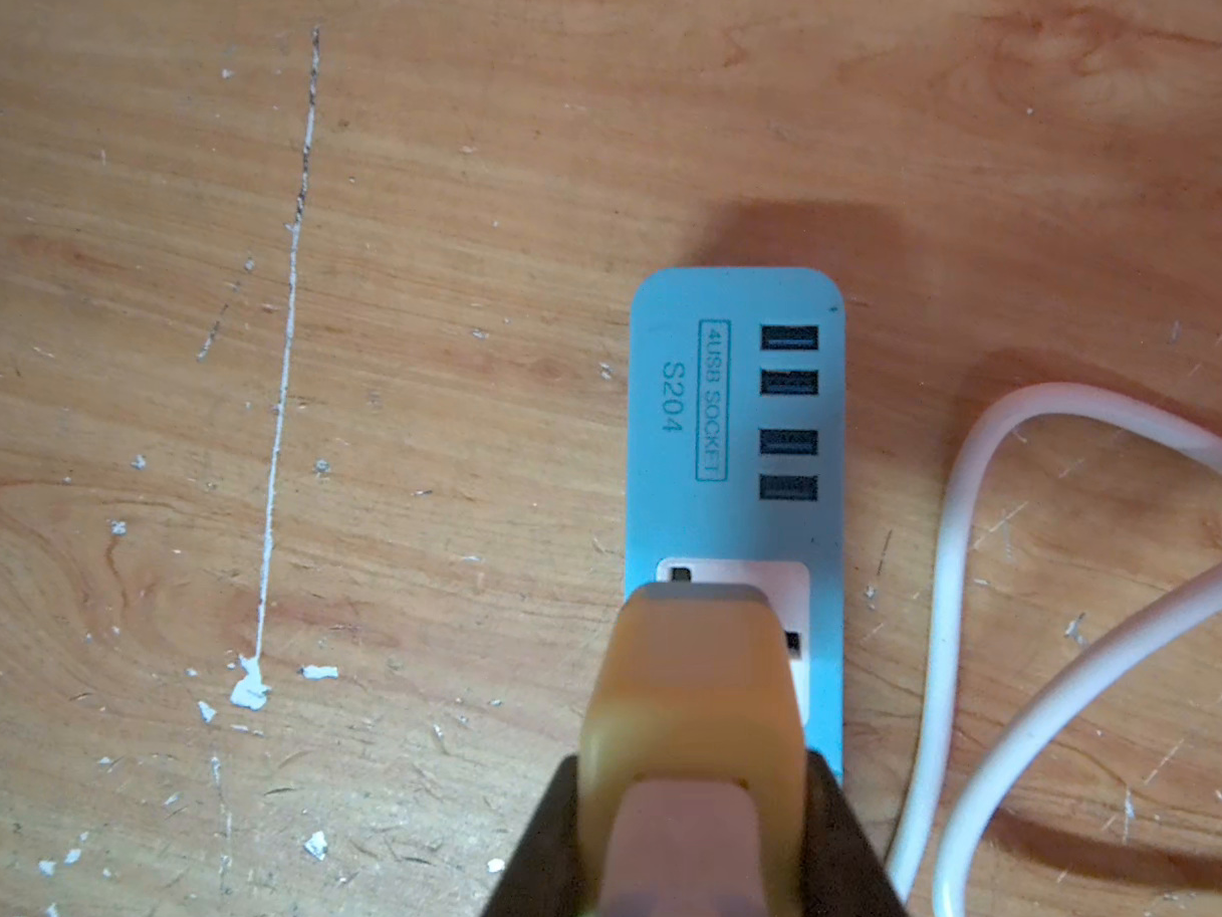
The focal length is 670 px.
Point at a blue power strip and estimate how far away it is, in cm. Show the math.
Position in the image: (737, 365)
Opposite edges: (627, 521), (843, 522)
Size in pixels = √((843 - 627)² + (522 - 521)²) = 216 px
Real size ≈ 4.9 cm
Depth = focal length × real size / size in pixels = 670 × 4.9 / 216 = 15.2 cm
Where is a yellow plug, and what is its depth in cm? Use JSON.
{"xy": [690, 712], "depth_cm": 7.7}
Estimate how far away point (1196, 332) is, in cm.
17.4
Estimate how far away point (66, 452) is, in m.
0.197
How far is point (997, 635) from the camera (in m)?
0.174
